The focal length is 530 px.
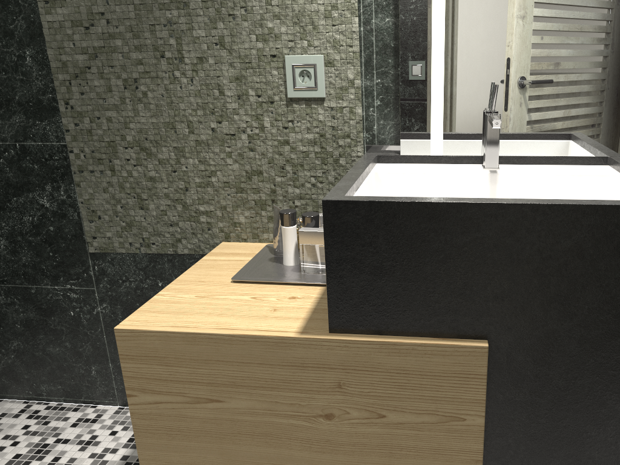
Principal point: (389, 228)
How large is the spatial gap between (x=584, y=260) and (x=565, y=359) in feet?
0.79

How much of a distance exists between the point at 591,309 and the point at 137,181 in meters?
1.53

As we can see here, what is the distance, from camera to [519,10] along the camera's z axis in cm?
151

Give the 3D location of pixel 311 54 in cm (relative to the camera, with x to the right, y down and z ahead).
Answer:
(-24, -55, 165)

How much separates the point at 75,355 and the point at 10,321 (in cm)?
29

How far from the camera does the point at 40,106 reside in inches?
71.3

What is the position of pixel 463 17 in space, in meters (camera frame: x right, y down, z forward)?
(0.22, -0.61, 1.53)

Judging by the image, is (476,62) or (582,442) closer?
(582,442)

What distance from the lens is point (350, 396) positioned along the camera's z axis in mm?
1260

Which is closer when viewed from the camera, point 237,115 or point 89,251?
point 237,115

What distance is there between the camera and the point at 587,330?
1.17 m

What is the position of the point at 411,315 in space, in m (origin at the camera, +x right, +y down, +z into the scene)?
(0.05, 0.20, 1.20)

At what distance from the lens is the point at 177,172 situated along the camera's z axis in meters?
1.82

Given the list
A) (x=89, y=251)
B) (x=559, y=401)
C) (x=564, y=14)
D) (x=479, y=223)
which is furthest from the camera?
(x=89, y=251)

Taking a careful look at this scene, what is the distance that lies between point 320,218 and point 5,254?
130 cm

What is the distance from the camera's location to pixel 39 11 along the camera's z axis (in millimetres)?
1712

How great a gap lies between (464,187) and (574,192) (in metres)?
0.31

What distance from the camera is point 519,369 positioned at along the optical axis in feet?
3.98

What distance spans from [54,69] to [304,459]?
149cm

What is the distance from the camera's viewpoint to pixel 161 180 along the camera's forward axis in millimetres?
1840

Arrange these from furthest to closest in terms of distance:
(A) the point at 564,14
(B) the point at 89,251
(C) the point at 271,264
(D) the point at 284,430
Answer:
(B) the point at 89,251 → (C) the point at 271,264 → (A) the point at 564,14 → (D) the point at 284,430

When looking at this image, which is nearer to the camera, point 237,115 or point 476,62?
point 476,62

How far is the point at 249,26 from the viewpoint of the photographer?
1.65 m
